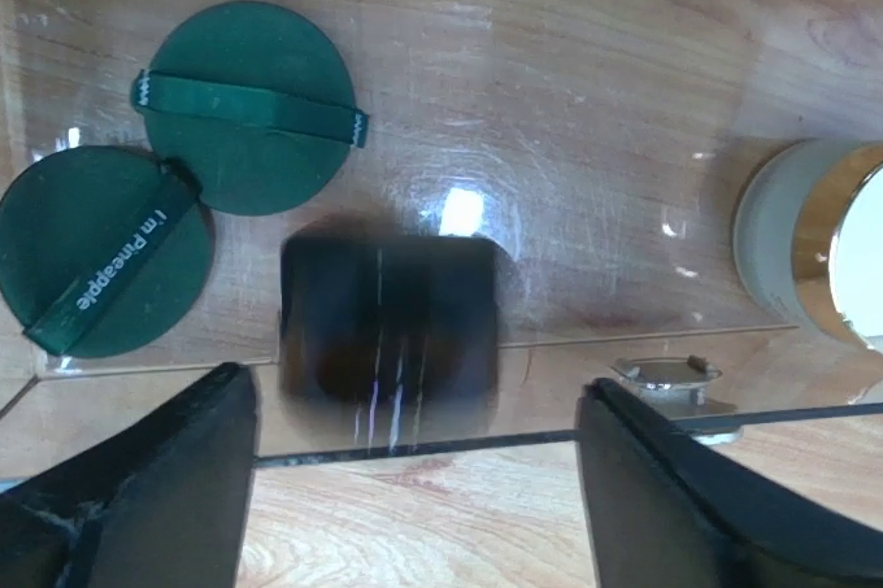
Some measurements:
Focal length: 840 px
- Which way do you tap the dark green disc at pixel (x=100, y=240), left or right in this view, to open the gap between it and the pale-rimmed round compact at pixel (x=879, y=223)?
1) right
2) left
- 2)
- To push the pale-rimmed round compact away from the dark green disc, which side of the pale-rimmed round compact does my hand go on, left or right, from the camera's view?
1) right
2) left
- 2)
